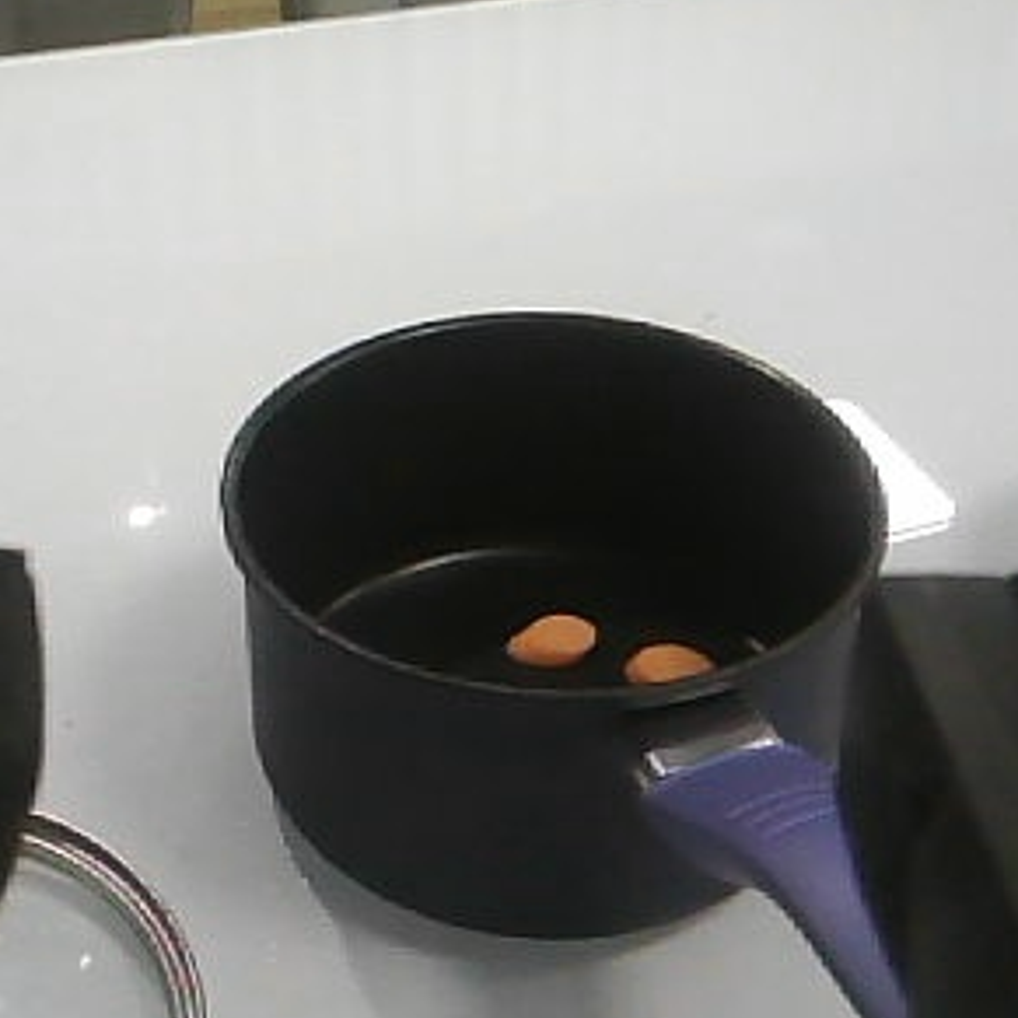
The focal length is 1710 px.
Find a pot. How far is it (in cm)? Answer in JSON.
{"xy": [463, 477], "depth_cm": 52.8}
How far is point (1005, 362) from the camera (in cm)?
66.2
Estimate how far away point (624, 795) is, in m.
0.38
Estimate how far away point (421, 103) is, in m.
0.88
